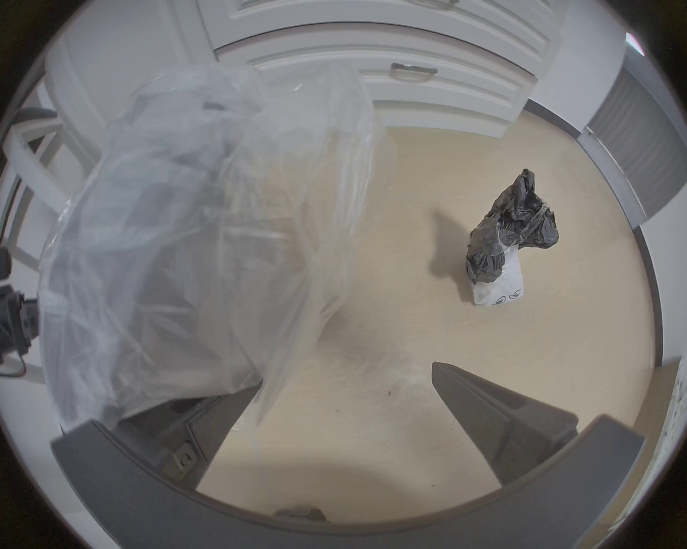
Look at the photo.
The z-distance from the camera to the point at (399, 192) is 337 mm.
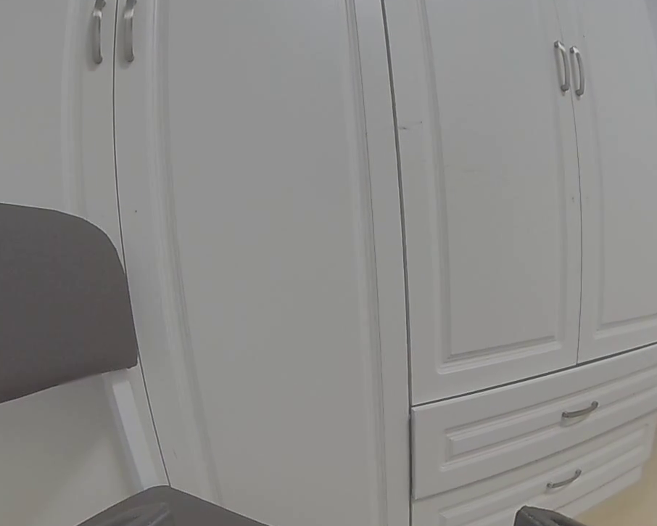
The z-distance from the camera to the point at (327, 57) is 535 mm.
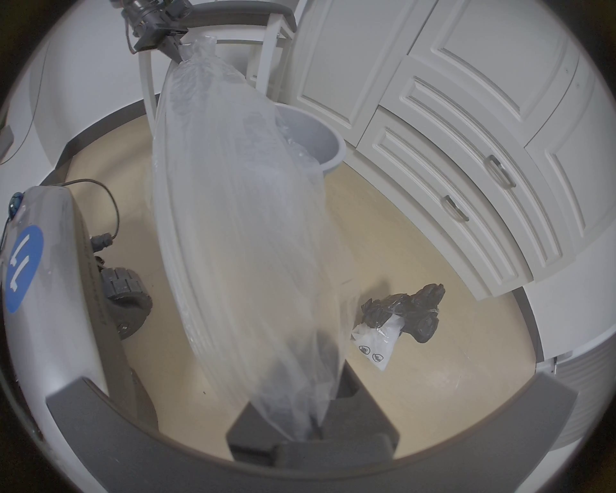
The z-distance from the camera to the point at (398, 178) is 507 mm.
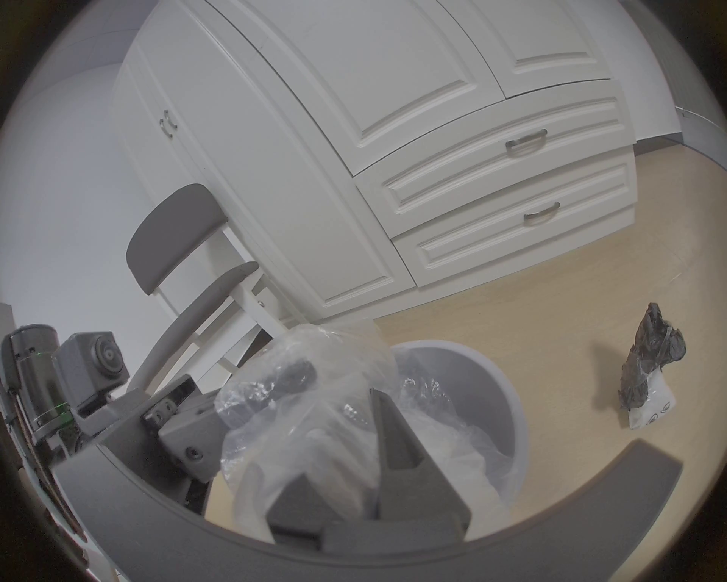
The z-distance from the camera to the point at (295, 177) is 456 mm.
